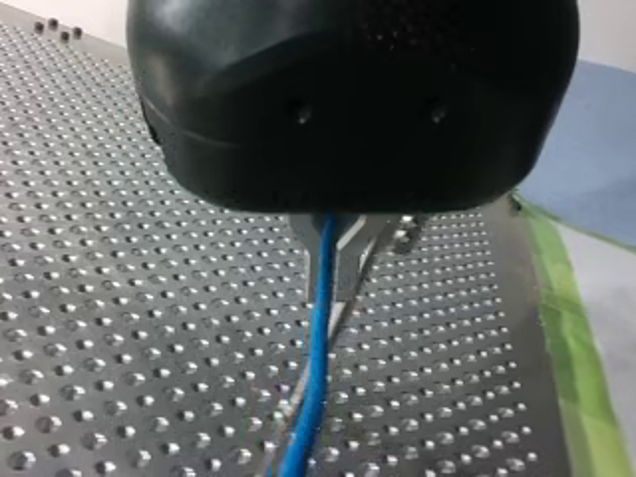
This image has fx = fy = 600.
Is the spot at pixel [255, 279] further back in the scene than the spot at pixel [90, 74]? Nope
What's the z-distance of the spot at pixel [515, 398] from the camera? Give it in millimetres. 373
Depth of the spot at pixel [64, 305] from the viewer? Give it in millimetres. 309
